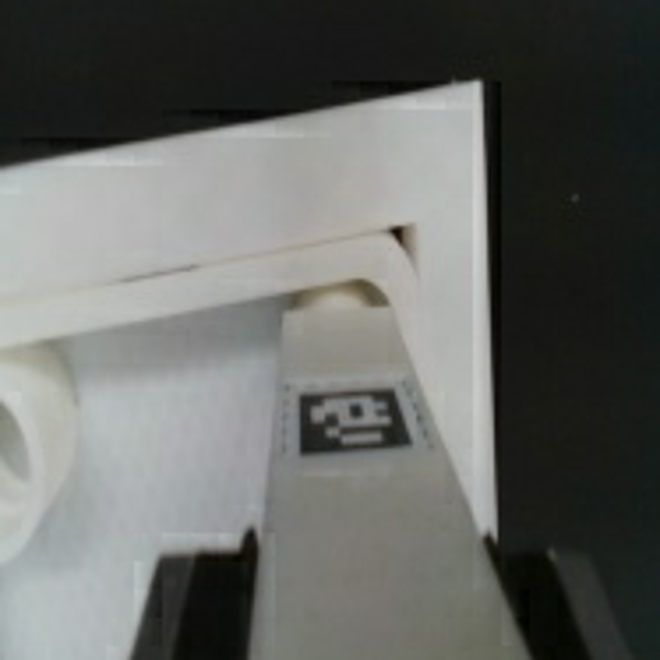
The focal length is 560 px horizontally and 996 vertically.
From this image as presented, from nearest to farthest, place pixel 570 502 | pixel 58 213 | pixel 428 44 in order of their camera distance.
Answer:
1. pixel 58 213
2. pixel 428 44
3. pixel 570 502

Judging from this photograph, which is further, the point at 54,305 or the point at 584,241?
the point at 584,241

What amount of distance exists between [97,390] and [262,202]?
0.072 m

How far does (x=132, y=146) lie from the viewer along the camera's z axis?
152mm

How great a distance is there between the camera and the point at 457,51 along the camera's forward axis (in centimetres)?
17.9

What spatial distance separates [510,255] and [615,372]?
0.149 feet

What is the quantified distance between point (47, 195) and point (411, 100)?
0.329ft

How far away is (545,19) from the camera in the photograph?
17.9 centimetres

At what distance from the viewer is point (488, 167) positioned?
184mm

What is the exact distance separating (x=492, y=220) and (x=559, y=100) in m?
0.031

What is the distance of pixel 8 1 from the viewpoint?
6.75 inches

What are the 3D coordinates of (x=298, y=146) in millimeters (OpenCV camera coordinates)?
(-9, -29, 154)

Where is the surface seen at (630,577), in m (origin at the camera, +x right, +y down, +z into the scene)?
(0.110, 0.051, 0.206)

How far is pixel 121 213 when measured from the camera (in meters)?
0.154

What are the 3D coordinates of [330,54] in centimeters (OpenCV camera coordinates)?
(0.0, -5.0, 17.7)

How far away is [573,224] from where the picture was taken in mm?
188

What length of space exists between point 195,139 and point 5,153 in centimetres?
7.0

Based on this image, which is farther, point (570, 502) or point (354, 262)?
point (570, 502)

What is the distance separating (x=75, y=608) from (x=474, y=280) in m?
0.147

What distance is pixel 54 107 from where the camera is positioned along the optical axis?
0.176m

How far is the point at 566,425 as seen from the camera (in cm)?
19.7

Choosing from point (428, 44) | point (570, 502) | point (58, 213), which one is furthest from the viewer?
point (570, 502)

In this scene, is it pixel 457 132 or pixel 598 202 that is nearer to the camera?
pixel 457 132
